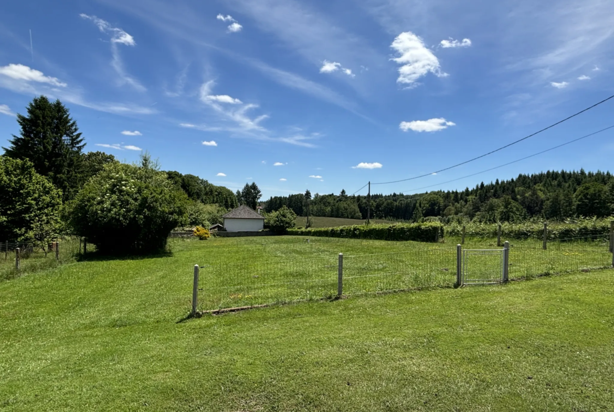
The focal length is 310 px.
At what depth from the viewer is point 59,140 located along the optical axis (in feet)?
111

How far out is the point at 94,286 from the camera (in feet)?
33.2

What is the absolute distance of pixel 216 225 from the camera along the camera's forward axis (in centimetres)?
6103

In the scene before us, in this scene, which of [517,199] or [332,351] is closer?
[332,351]

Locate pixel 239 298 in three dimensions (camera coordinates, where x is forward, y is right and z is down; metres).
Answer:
(7.30, -1.61, 2.22)

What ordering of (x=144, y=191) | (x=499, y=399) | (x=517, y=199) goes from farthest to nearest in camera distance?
(x=517, y=199), (x=144, y=191), (x=499, y=399)

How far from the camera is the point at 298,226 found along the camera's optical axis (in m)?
59.8

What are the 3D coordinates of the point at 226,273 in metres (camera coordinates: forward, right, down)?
(11.06, -2.89, 2.43)

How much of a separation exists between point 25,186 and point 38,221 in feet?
7.58

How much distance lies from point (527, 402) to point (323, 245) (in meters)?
20.0

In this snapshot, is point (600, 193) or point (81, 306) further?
point (600, 193)

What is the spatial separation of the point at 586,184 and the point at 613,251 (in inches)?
2296

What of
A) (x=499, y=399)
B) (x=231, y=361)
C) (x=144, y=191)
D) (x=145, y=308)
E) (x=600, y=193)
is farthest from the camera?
(x=600, y=193)

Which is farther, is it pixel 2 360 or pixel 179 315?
pixel 179 315

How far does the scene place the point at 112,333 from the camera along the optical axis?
564cm

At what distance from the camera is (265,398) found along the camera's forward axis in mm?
3266

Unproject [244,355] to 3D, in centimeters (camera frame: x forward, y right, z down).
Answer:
(427, -88, 208)

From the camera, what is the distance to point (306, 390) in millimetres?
3379

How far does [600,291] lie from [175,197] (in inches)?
807

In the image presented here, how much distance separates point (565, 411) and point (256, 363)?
3290 mm

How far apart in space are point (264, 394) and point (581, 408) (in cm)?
310

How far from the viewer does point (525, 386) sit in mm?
3305

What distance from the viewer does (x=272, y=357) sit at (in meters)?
4.16
